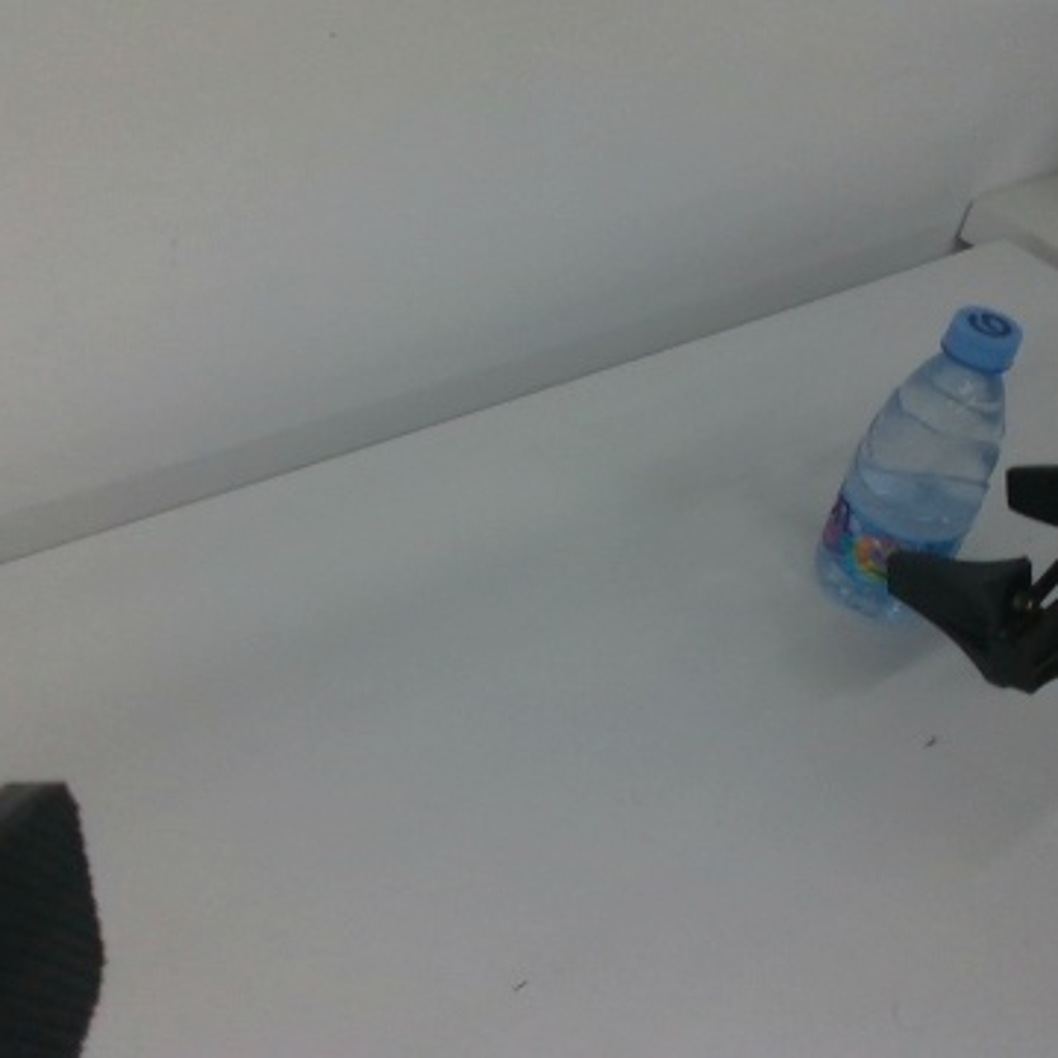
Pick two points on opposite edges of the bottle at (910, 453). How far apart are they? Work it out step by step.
Real span ≈ 6.3 cm
Edge pixels: (865, 433), (989, 488)
Span in the image = sqrt((989 - 865)^2 + (488 - 433)^2) = 136 px
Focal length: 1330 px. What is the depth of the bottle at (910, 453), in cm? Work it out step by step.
Depth = focal length * real span / span in the image = 1330 * 6.3 / 136 = 61.6 cm
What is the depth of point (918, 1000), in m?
0.523
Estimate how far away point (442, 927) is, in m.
0.522
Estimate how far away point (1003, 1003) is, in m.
0.527
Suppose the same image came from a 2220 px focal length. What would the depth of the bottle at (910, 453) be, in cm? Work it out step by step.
Depth = focal length * real span / span in the image = 2220 * 6.3 / 136 = 102.8 cm
